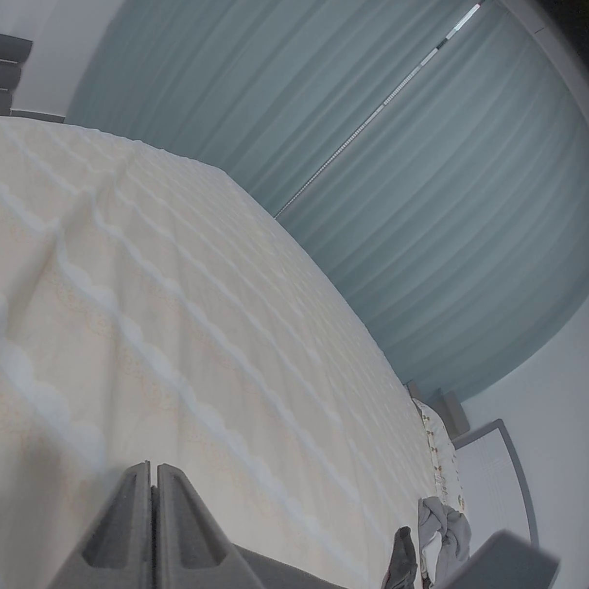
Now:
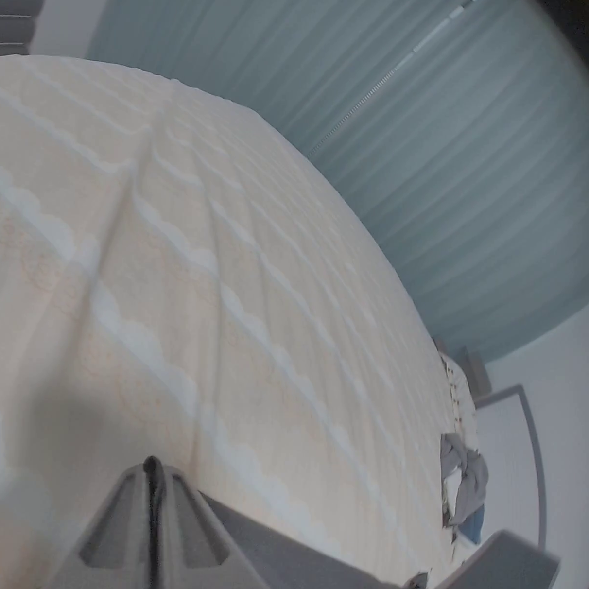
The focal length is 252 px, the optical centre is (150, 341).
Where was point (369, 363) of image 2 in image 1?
[329, 480]
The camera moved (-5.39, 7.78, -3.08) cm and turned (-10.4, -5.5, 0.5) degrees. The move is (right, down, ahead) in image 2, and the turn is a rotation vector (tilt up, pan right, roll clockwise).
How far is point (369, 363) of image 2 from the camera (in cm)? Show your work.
In image 1: (329, 480)
Lens distortion: too large to triangulate
Depth by eye ≈ 24.0 cm
